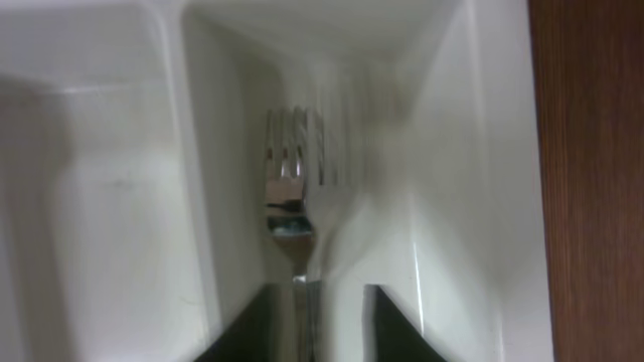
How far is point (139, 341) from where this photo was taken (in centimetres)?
15.0

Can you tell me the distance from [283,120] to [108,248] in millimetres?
99

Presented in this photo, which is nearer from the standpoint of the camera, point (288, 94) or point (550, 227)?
point (288, 94)

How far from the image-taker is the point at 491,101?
12.1cm

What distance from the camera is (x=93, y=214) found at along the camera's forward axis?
0.477 feet

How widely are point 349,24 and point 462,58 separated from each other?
44mm

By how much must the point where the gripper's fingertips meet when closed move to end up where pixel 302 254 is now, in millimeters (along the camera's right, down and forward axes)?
(-7, -1, 53)

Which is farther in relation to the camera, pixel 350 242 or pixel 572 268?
pixel 572 268

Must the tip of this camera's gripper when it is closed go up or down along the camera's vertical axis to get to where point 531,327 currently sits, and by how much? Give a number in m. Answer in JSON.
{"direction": "down", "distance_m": 0.022}

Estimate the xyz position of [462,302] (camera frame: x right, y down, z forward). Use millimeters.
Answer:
(59, 50, 133)

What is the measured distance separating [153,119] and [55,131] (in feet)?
0.135

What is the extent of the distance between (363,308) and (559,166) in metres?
0.130

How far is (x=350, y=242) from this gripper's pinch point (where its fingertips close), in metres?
0.063

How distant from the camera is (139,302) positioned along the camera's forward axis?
14.9 cm

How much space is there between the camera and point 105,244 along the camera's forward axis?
147 mm

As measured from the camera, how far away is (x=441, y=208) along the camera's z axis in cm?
14.1

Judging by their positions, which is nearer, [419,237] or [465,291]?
[465,291]

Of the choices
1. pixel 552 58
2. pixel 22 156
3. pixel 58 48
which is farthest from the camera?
pixel 552 58

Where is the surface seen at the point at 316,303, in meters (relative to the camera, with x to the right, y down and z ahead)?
(-0.001, 0.058, 0.152)

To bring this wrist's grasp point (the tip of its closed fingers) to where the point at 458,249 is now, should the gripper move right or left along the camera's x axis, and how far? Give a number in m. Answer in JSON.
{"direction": "right", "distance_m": 0.057}

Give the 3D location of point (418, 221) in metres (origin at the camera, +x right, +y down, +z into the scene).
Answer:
(0.048, 0.020, 0.158)

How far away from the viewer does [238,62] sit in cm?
12.9

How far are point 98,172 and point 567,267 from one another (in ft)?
0.794

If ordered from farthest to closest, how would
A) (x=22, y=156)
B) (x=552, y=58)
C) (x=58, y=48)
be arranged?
(x=552, y=58)
(x=22, y=156)
(x=58, y=48)

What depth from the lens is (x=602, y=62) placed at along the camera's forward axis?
17.7cm

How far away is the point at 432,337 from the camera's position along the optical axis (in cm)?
15.7

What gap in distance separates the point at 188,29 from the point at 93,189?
0.287 feet
